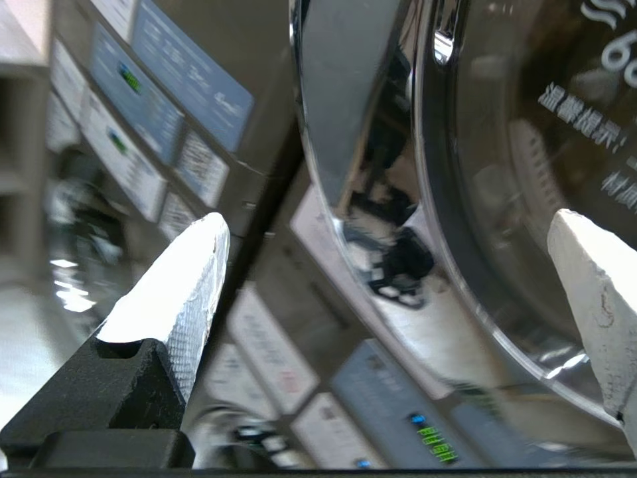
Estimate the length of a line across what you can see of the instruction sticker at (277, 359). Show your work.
Real size ≈ 19.4 cm
Edges: (237, 300), (304, 400)
Size in pixels = √((304 - 237)² + (400 - 300)²) = 120 px
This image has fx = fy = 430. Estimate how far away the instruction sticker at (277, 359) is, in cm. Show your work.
Distance = focal length · real size / size in pixels = 430 · 19.4 / 120 = 69.5 cm
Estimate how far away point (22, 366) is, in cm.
135.6
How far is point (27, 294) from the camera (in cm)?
153.4
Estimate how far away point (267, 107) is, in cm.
56.9
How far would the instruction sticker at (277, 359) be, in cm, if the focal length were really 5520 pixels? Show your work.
Distance = focal length · real size / size in pixels = 5520 · 19.4 / 120 = 892.4 cm
